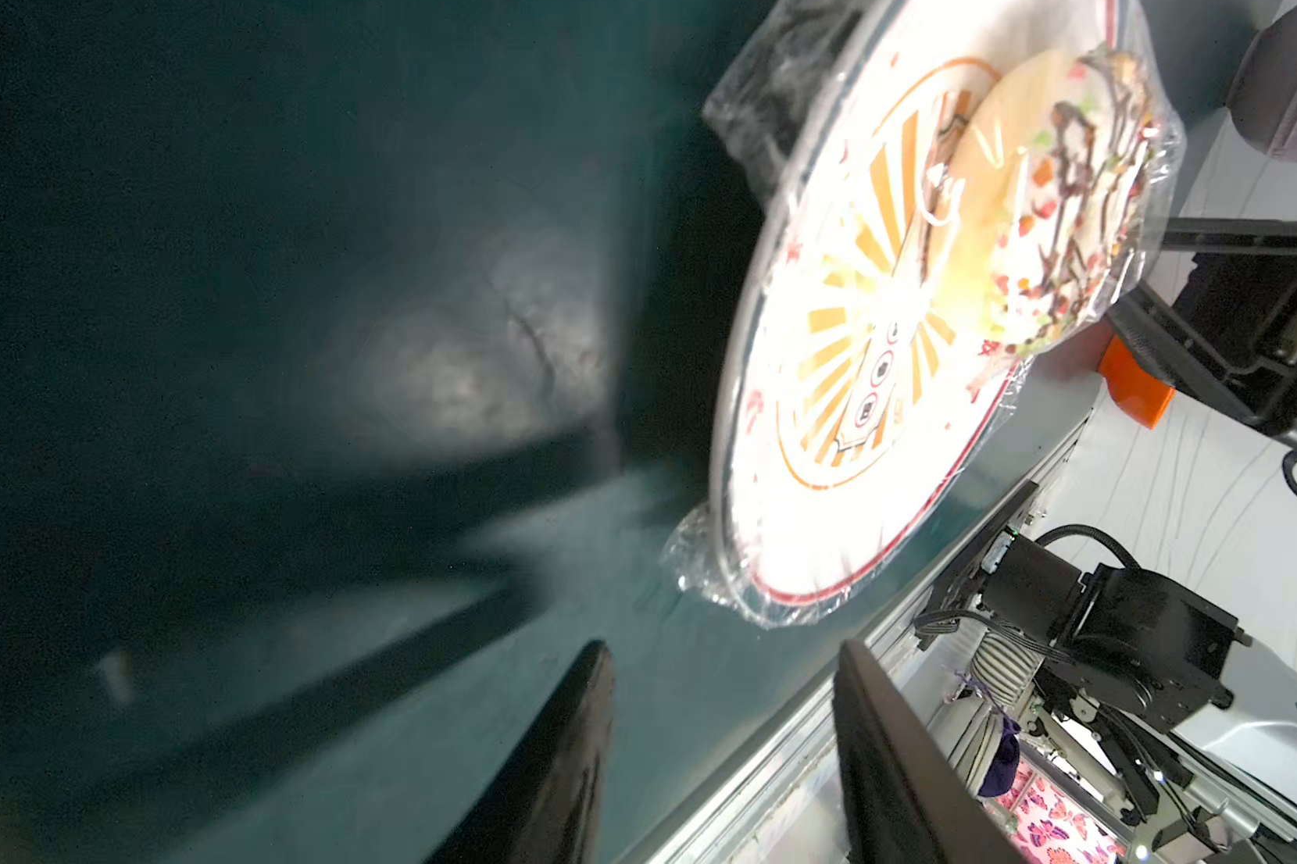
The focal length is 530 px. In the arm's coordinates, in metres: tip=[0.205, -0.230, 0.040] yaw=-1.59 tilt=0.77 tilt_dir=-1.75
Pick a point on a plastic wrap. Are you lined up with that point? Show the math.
Plastic wrap: at (969, 201)
Going straight down, the gripper lands at: (625, 570)
Gap right in the image ≈ 0.083 m
Gap up in the image ≈ 0.063 m
Image right, in the arm's axes = (cos(yaw), sin(yaw)) = (cos(-1.59), sin(-1.59)) = (-0.019, -1.000)
Image up, in the arm's axes = (-sin(yaw), cos(yaw)) = (1.000, -0.019)
Move = gap right × image right + gap up × image up = 0.083 × (-0.019, -1.000) + 0.063 × (1.000, -0.019) = (0.061, -0.084) m
Target = tip + move = (0.205, -0.230) + (0.061, -0.084) = (0.266, -0.314) m
Length of the move = √(0.061² + (-0.084)²) = 0.104 m
Lined up (within 0.02 m)? 0.104 ≥ 0.02, so no
